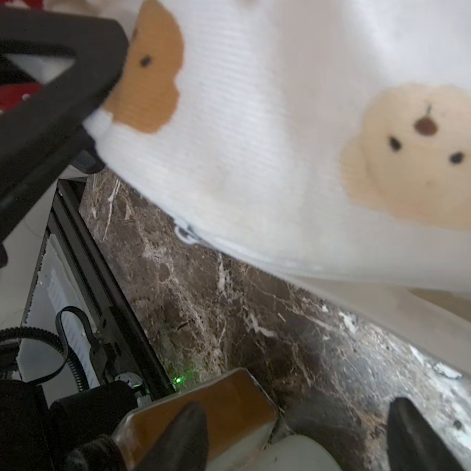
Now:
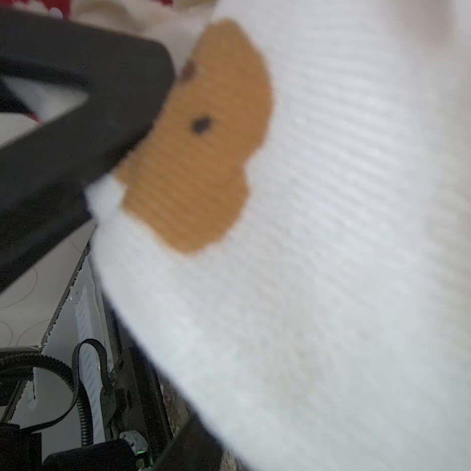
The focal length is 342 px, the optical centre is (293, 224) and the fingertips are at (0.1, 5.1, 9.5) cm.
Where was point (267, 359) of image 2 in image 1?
[202, 174]
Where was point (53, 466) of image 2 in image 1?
[59, 409]
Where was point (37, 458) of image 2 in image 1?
[43, 404]
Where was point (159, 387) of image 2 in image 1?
[143, 331]
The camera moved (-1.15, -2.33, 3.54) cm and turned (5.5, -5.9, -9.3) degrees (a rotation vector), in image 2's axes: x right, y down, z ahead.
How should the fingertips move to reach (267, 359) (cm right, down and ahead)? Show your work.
Match in image 1: (202, 174)
Lens distortion: small, but non-square pixels can throw off triangulation
Estimated depth ≈ 4.2 cm
Right of the camera = (x − centre x) × depth ÷ focal length = (267 − 293) × 4.2 ÷ 342 = -0.3 cm
Down from the camera = (y − centre y) × depth ÷ focal length = (359 − 224) × 4.2 ÷ 342 = 1.7 cm
Offset = (right, down, depth) − fingertips = (-0.3, 1.7, 4.2) − (0.1, 5.1, 9.5) = (-0.4, -3.4, -5.3) cm
Between the fingers? no
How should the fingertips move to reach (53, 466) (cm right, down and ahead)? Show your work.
Match in image 1: (59, 409)
Lens distortion: small
Corrected for the turn = (59, 409) rotated by (-5.5, 5.9, 9.3) degrees = (69, 401)
Parallax in y = 401 − 466 = -65 px
Pixels from centre = 401 − 224 = 177 px
Depth = (focal length × move down − pixels from centre × move ahead) ÷ parallax = (342 × (-2.33) − 177 × 3.54) ÷ (-65) = (-796.86 − 626.58) ÷ (-65) = -1423.44 ÷ (-65) = 21.9 cm
Right of the camera ≈ -15.5 cm
Down from the camera ≈ 14.5 cm
Offset = (right, down, depth) − fingertips = (-15.5, 14.5, 21.9) − (0.1, 5.1, 9.5) = (-15.6, 9.4, 12.4) cm
Between the fingers? no
